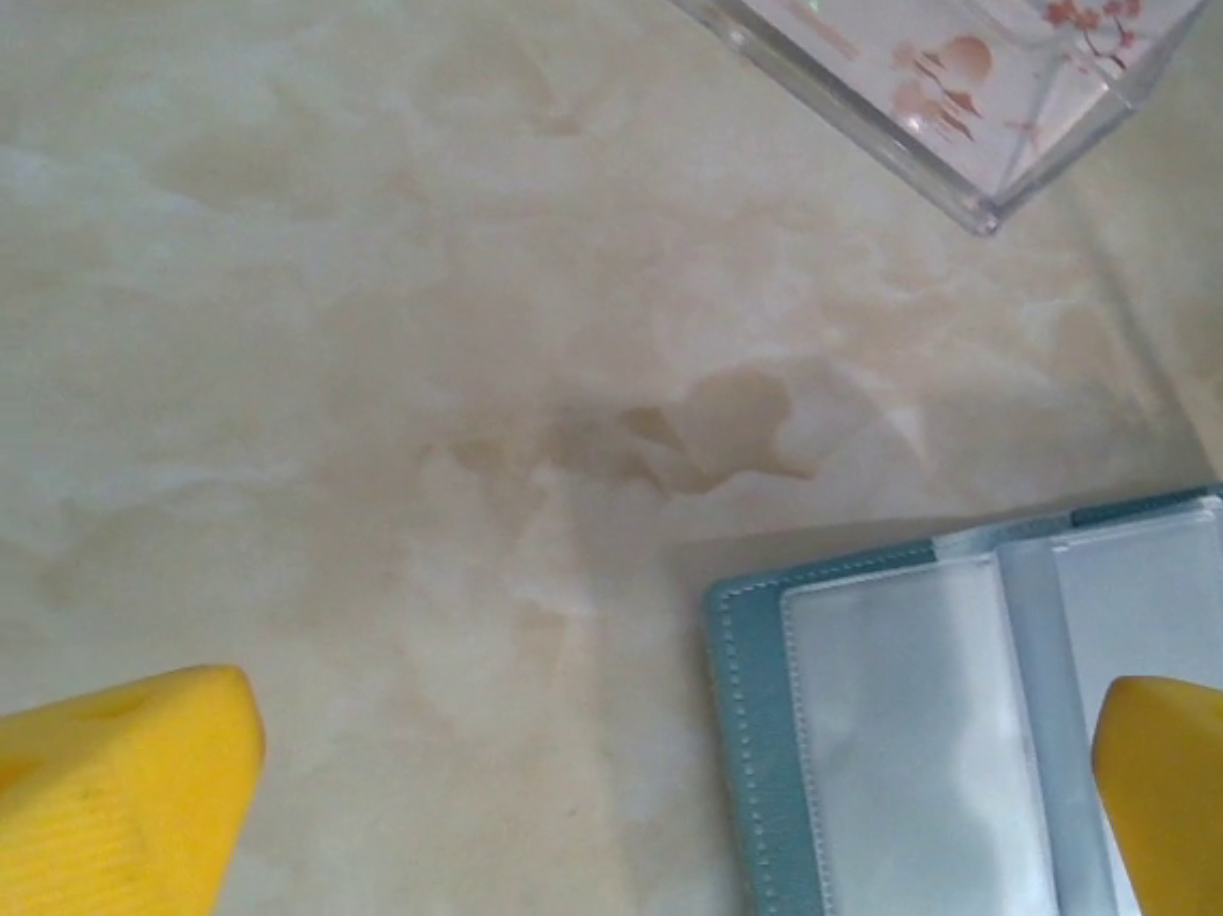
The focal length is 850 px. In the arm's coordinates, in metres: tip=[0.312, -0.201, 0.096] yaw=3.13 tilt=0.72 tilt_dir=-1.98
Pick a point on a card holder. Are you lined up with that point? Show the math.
Card holder: pixel (985, 726)
Going straight down, the gripper lands at: (543, 654)
Offset right in the image ≈ 0.097 m
Offset up in the image ≈ -0.016 m
Image right, in the arm's axes = (cos(yaw), sin(yaw)) = (cos(3.13), sin(3.13)) = (-1.000, 0.012)
Image up, in the arm's axes = (-sin(yaw), cos(yaw)) = (-0.012, -1.000)
Move = offset right · image right + offset up · image up = 0.097 · (-1.000, 0.012) + (-0.016) · (-0.012, -1.000) = (-0.097, 0.017) m
Target = tip + move = (0.312, -0.201) + (-0.097, 0.017) = (0.215, -0.184) m
Distance to move = √((-0.097)² + 0.017²) = 0.098 m
Lined up (within 0.02 m)? 0.098 ≥ 0.02, so no
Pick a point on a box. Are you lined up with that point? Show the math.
Box: pixel (964, 37)
Going straight down, the gripper lands at: (543, 654)
Offset right in the image ≈ 0.087 m
Offset up in the image ≈ 0.140 m
Image right, in the arm's axes = (cos(yaw), sin(yaw)) = (cos(3.13), sin(3.13)) = (-1.000, 0.012)
Image up, in the arm's axes = (-sin(yaw), cos(yaw)) = (-0.012, -1.000)
Move = offset right · image right + offset up · image up = 0.087 · (-1.000, 0.012) + 0.140 · (-0.012, -1.000) = (-0.089, -0.139) m
Target = tip + move = (0.312, -0.201) + (-0.089, -0.139) = (0.223, -0.340) m
Distance to move = √((-0.089)² + (-0.139)²) = 0.165 m
Lined up (within 0.02 m)? 0.165 ≥ 0.02, so no
